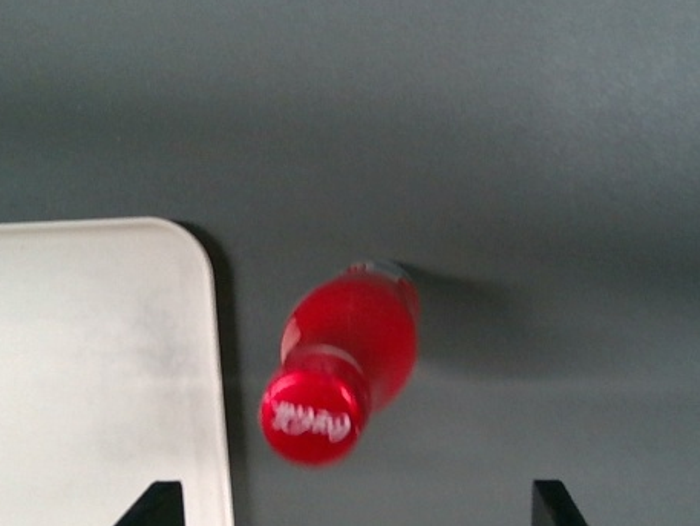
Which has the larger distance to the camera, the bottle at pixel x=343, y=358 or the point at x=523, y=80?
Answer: My answer is the point at x=523, y=80.
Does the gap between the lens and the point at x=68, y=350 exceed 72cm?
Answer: nope
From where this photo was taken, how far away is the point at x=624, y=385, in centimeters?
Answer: I'd say 31.2cm.
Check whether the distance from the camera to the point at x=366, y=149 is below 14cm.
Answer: nope
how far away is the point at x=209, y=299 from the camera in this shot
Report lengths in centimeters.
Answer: 33.0cm or so.
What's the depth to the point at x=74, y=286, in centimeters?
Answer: The depth is 33.8cm.
